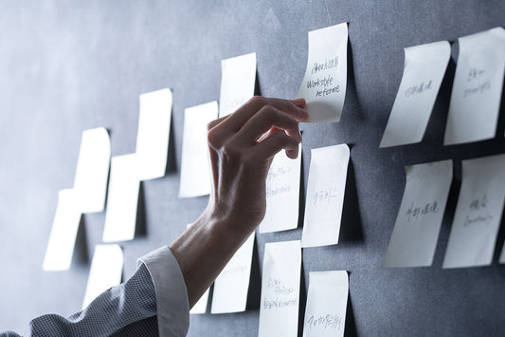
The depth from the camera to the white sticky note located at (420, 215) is 110.4 centimeters.
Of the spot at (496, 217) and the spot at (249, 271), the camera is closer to the spot at (496, 217).
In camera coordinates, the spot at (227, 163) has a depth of 117.3 centimeters.
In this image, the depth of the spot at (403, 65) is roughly 115.1 centimeters.
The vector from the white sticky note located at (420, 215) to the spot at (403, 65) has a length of 17.5 centimeters.
